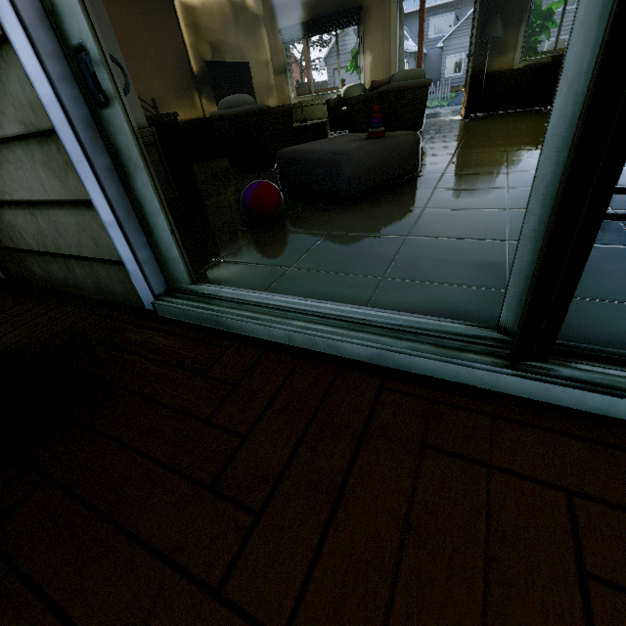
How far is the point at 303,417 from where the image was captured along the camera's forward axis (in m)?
0.86

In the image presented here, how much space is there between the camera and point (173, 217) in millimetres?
2570

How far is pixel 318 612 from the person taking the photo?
0.53 metres

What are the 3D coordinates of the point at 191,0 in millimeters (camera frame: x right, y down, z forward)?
(-2213, -5679, 5688)

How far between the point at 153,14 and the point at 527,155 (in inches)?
242

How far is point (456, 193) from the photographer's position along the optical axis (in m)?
2.35

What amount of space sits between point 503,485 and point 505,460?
0.20 ft

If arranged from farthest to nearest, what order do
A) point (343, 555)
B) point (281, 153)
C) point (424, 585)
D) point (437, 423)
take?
point (281, 153), point (437, 423), point (343, 555), point (424, 585)

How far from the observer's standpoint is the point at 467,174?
2746 millimetres

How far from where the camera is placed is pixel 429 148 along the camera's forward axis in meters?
4.07

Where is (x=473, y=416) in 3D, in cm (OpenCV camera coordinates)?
(41, 26, 80)

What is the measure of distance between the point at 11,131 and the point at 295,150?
193 centimetres

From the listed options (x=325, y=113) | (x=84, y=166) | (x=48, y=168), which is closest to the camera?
(x=84, y=166)

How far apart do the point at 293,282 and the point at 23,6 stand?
1.21 m

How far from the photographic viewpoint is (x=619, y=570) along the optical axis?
53 cm

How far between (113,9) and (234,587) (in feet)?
22.9

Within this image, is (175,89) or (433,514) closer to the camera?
(433,514)

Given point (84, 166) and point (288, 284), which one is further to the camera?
point (288, 284)

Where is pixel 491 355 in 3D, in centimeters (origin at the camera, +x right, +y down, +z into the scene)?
(51, 12, 90)

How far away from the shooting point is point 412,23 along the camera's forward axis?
90.8ft

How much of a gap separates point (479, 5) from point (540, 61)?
169 cm

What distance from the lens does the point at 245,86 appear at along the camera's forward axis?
6.61m

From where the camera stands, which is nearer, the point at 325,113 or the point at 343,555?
the point at 343,555
